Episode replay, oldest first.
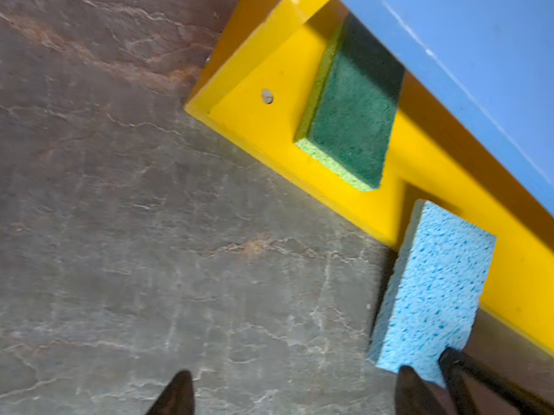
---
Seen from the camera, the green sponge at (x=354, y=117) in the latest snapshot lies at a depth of 0.266 m.
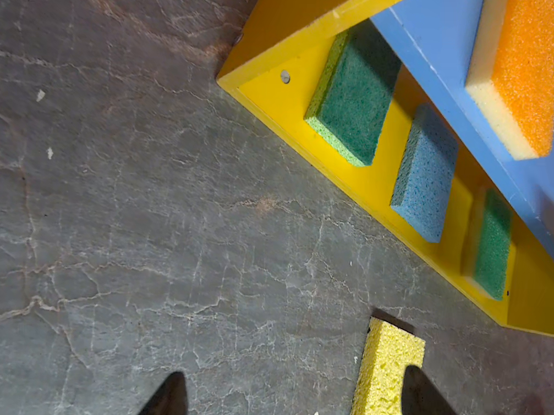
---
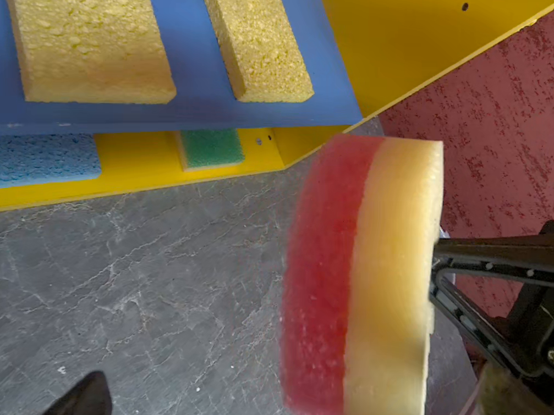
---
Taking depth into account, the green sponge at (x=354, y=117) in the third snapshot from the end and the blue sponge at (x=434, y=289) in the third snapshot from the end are 0.137 m apart.
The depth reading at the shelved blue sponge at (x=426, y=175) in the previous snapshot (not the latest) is 0.377 m.
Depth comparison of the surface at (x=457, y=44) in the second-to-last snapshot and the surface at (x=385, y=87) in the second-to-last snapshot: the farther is the surface at (x=385, y=87) in the second-to-last snapshot.
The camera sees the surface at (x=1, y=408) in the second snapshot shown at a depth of 0.193 m.
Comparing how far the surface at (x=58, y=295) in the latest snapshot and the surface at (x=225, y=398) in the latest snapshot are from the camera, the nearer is the surface at (x=58, y=295) in the latest snapshot.
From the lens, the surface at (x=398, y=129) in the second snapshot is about 0.375 m away.
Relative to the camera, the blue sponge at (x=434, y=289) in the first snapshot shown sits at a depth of 0.284 m.
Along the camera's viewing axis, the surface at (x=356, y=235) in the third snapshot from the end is 0.294 m out.
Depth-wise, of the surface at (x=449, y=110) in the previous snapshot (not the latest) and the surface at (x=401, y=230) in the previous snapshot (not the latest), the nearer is the surface at (x=449, y=110) in the previous snapshot (not the latest).
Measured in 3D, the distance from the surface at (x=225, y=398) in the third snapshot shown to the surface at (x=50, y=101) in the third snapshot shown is 0.285 m.
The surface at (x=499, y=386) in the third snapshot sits 0.087 m from the camera.
